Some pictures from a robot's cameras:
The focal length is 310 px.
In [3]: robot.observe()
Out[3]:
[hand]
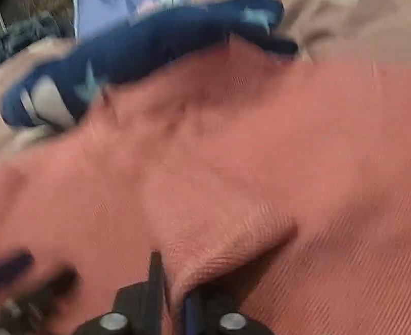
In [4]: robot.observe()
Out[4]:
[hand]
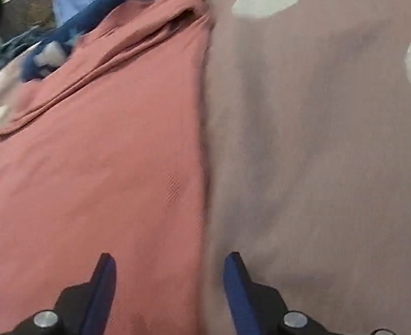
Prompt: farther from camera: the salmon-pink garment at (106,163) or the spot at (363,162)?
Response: The salmon-pink garment at (106,163).

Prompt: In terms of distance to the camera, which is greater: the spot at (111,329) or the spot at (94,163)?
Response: The spot at (94,163).

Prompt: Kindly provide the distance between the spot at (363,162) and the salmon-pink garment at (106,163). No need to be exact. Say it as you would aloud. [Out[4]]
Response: Eighteen centimetres.

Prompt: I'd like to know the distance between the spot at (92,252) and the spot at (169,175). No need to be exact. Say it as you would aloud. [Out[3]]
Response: Six centimetres.

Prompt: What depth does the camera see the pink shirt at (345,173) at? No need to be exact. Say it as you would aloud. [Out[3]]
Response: Fourteen centimetres.

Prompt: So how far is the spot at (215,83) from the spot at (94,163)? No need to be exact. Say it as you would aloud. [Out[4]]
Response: Eleven centimetres.

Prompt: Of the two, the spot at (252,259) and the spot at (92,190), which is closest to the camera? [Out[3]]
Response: The spot at (252,259).

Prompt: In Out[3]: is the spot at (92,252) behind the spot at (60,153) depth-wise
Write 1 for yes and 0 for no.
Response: 0

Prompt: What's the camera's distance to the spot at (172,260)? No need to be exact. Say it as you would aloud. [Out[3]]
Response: Twelve centimetres.

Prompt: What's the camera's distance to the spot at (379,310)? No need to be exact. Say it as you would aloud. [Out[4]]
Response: Nine centimetres.

